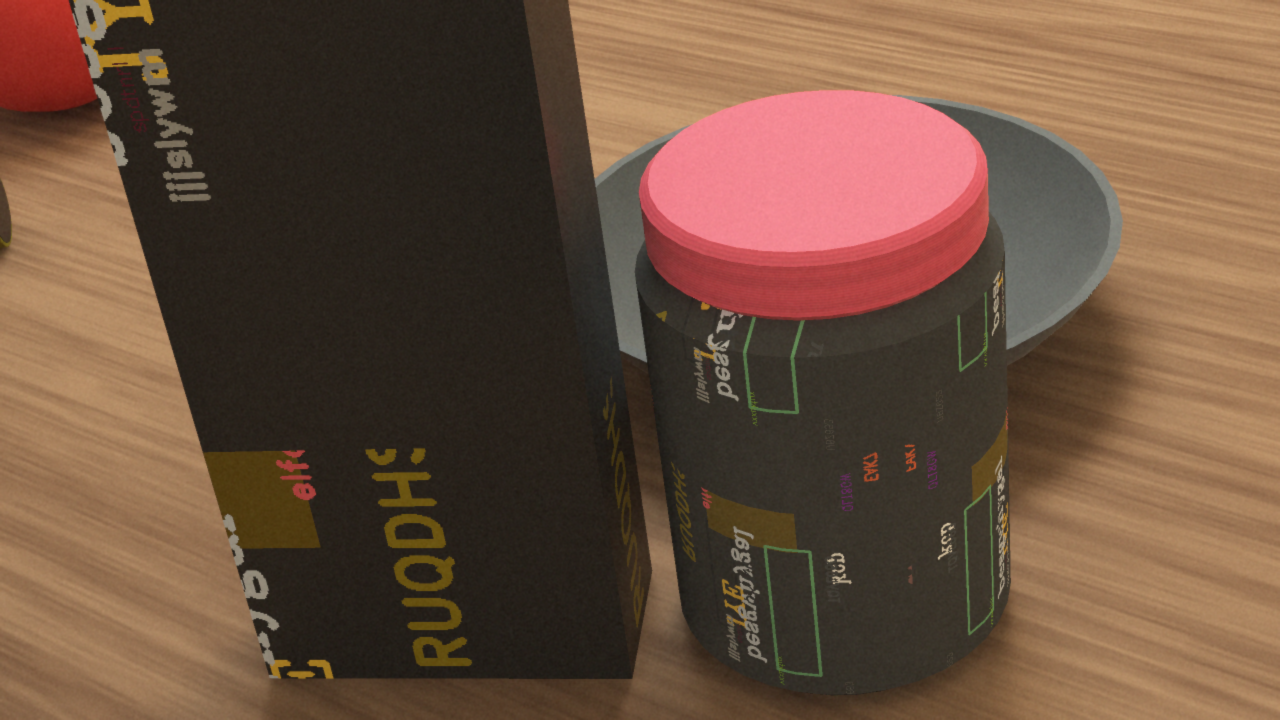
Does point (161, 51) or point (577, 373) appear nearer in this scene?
point (161, 51)

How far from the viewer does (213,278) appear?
0.394m

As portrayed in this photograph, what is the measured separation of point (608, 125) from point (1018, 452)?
221 mm

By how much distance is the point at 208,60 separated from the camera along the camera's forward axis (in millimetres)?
367

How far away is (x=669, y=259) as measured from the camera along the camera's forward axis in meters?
0.385

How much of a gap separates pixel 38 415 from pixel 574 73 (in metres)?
0.235

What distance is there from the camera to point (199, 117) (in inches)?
14.71

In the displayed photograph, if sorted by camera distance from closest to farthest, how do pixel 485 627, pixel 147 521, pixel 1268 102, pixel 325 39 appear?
1. pixel 325 39
2. pixel 485 627
3. pixel 147 521
4. pixel 1268 102

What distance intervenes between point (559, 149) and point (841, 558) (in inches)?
3.90

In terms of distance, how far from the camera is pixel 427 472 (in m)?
0.415

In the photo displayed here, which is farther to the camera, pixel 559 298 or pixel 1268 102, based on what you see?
pixel 1268 102

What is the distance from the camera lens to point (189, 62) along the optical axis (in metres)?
0.367

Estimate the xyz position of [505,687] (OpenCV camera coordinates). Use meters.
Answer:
(-0.030, 0.072, 0.445)

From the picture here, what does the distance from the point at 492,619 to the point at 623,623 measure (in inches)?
1.13

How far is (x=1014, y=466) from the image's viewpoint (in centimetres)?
48.9

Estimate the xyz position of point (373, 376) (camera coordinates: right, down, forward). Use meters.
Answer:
(-0.053, 0.003, 0.403)

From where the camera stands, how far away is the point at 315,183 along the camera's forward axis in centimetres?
37.9
